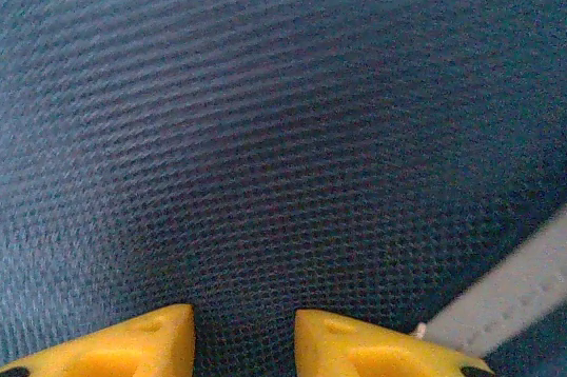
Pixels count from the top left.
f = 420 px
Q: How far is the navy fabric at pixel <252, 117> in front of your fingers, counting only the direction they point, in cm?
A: 0.5 centimeters.
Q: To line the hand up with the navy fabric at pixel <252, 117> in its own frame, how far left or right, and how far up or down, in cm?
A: Right 0.1 centimeters, then up 4.7 centimeters.
